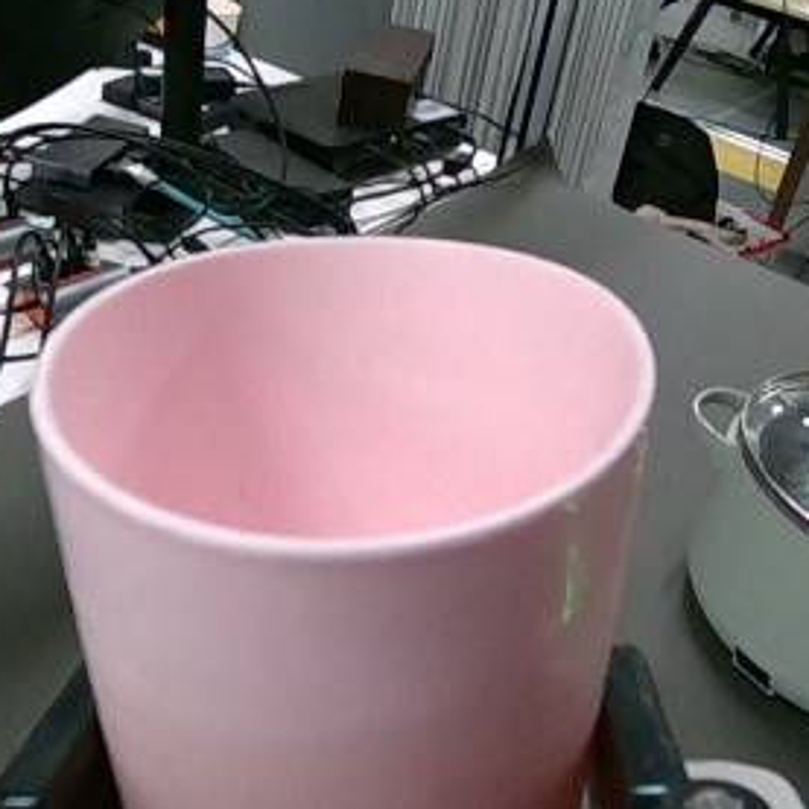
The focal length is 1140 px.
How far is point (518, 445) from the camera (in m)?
0.153
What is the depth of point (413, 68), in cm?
134.0
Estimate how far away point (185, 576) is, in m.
0.098
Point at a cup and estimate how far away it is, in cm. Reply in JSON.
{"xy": [340, 573], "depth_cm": 9.5}
